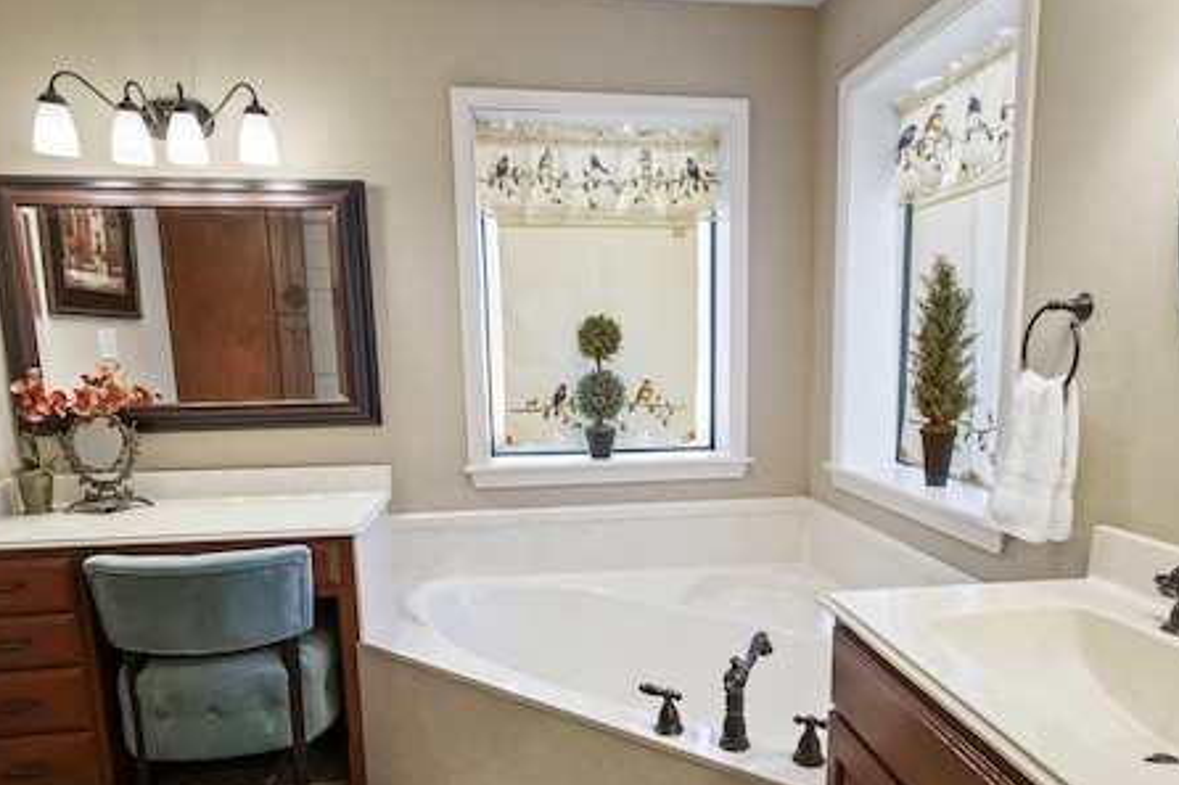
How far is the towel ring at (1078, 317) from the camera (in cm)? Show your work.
Opposite edges: (1090, 293), (1064, 390)
Actual size ≈ 20.6 cm
Size in pixels = sqrt((1090 - 1064)^2 + (390 - 293)^2) = 100 px
Focal length ≈ 780 px
Distance = focal length * actual size / size in pixels = 780 * 20.6 / 100 = 160.7 cm
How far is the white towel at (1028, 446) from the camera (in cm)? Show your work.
Opposite edges: (1044, 376), (1026, 542)
Actual size ≈ 33.9 cm
Size in pixels = sqrt((1044 - 1026)^2 + (542 - 376)^2) = 167 px
Distance = focal length * actual size / size in pixels = 780 * 33.9 / 167 = 158.3 cm
